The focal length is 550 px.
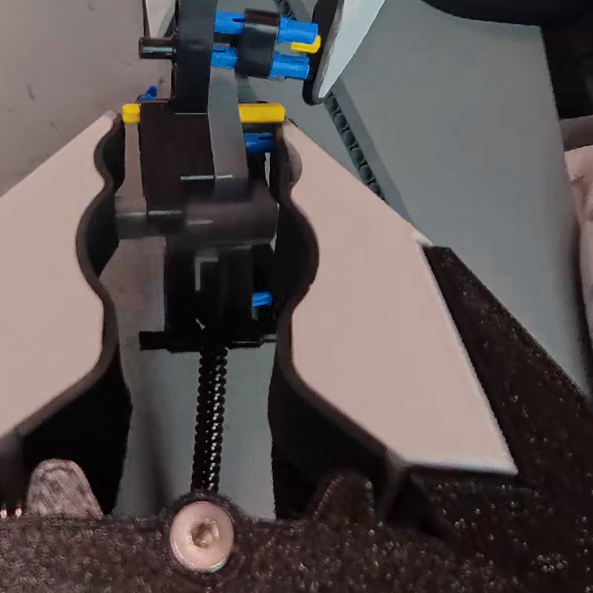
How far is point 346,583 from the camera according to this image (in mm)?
57

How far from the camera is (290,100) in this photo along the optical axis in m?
0.219

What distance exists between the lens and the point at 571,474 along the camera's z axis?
7.3 centimetres

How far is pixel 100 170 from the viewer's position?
0.103m

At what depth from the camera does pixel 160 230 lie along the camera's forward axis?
0.119m

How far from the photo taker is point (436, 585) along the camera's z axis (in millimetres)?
58

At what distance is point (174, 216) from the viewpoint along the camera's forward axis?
117 millimetres

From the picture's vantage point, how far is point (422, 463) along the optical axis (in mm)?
71

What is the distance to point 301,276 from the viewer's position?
10.3cm
